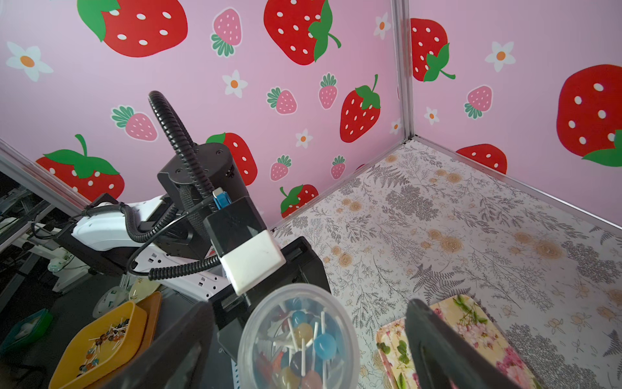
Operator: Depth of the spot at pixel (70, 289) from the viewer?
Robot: 102.1 centimeters
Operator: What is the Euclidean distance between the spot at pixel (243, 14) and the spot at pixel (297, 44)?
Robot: 14.9 centimeters
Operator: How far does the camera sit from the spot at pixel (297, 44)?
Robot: 59.5 centimeters
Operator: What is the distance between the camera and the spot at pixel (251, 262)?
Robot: 13.2 centimeters
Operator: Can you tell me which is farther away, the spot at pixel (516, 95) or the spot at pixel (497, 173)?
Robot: The spot at pixel (497, 173)
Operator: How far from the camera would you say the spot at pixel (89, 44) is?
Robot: 44.6 centimeters
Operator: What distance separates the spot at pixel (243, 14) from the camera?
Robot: 51.9 centimeters
